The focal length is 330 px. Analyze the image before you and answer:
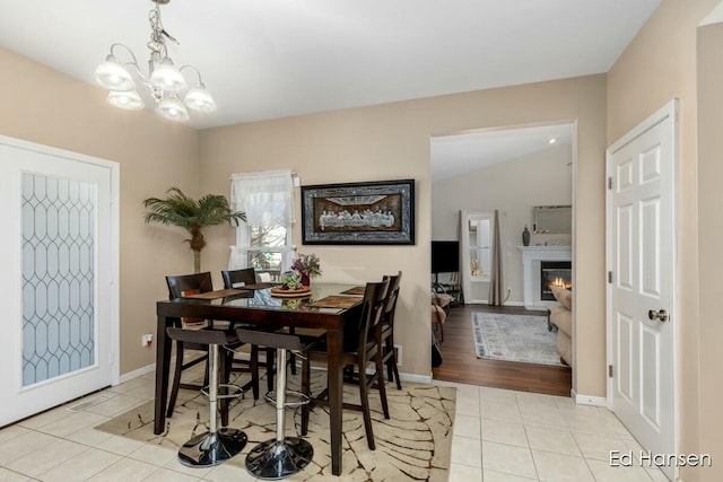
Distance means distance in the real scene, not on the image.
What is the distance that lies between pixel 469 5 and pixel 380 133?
1.51 m

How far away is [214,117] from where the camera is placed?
371 cm

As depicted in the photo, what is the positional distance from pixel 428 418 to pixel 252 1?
3.00 metres

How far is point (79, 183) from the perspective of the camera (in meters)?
2.88

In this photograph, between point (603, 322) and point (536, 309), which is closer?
point (603, 322)

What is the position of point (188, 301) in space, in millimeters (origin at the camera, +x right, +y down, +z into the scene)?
(-1183, 416, 2256)

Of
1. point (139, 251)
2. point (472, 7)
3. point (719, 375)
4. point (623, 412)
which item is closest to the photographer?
point (719, 375)

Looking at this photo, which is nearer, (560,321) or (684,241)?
(684,241)

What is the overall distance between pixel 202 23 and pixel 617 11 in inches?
100

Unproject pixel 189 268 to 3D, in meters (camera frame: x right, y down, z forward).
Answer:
(-2.09, 0.33, 4.00)

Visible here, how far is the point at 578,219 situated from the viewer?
2736 millimetres

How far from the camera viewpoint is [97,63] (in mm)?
2621

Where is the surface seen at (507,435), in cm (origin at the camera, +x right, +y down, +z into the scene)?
(102, 135, 230)

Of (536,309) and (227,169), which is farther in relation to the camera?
(536,309)

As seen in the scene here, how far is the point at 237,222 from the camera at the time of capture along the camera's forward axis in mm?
3824

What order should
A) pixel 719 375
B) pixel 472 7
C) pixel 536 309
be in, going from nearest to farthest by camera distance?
pixel 719 375 < pixel 472 7 < pixel 536 309

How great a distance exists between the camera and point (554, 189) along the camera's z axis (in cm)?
691

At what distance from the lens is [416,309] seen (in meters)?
3.23

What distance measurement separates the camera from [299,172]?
364cm

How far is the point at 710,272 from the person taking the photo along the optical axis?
63.3 inches

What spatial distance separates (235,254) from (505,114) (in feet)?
10.5

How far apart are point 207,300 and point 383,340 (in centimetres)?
136

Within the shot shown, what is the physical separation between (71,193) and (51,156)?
0.32m
